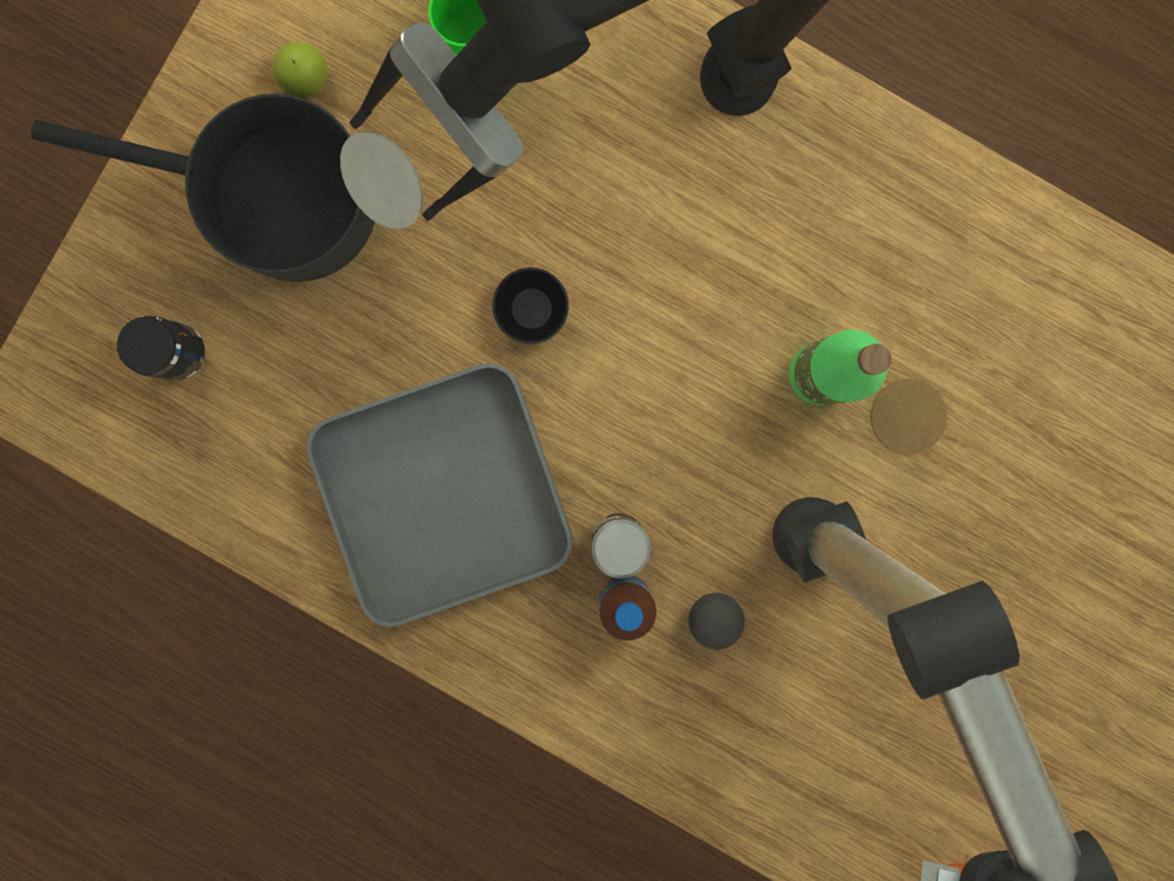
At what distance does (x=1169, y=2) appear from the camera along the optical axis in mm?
2394

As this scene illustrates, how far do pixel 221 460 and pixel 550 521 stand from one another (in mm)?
404

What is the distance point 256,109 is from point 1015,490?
1.001m

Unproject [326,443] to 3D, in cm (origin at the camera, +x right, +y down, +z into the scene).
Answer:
(-31.4, 0.4, 155.8)

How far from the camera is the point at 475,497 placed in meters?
1.558

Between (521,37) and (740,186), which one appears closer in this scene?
(521,37)

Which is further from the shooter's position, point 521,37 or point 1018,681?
point 1018,681

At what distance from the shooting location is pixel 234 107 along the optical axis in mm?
1448

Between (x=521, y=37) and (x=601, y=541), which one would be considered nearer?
(x=521, y=37)

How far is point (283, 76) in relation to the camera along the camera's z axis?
150.6cm

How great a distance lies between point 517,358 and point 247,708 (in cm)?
116.4

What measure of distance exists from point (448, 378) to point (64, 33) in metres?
1.372

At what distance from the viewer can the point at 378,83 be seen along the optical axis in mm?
1199

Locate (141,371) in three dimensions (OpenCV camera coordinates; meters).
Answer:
(-0.497, -0.077, 1.441)

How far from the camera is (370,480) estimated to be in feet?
5.110

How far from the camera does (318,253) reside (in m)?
1.556

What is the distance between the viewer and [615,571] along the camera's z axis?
4.721 feet
